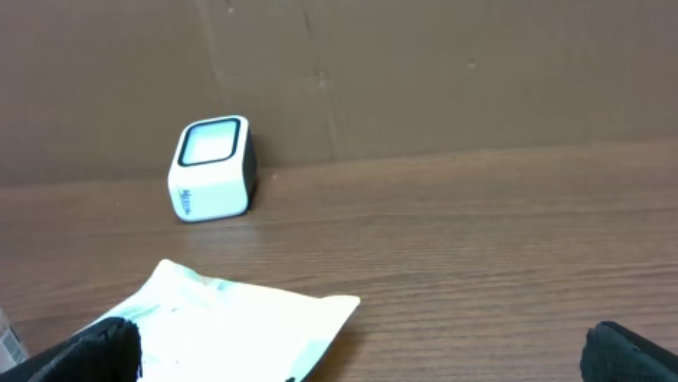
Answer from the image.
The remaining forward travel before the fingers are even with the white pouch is 180 millimeters.
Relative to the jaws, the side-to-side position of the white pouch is 93 millimeters to the left.
